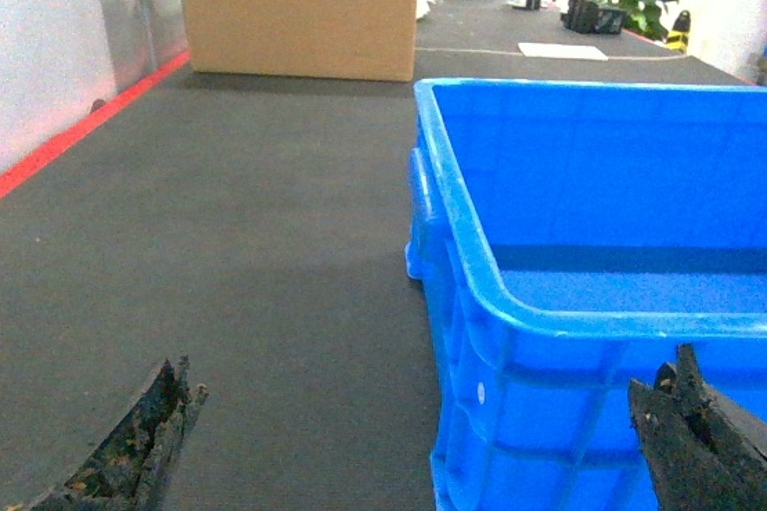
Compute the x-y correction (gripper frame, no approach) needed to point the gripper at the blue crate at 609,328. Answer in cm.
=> right: 7.7, then down: 5.3
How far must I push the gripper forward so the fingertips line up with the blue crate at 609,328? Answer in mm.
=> 83
